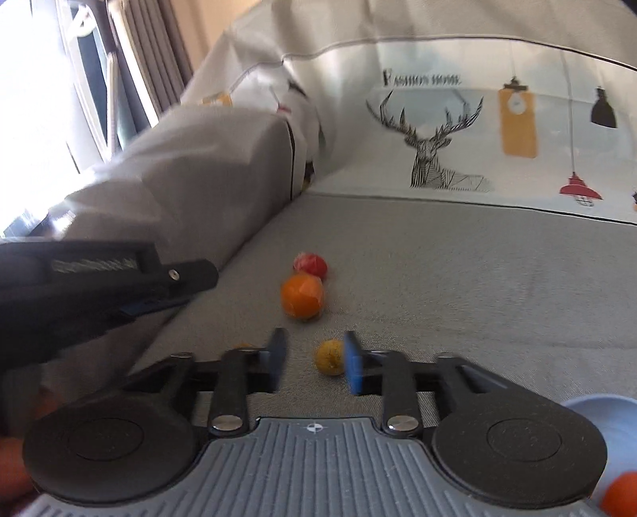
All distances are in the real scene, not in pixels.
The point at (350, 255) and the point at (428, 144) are 25 cm apart.
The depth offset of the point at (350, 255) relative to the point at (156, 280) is 21 cm.
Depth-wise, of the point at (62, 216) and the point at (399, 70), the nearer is the point at (62, 216).
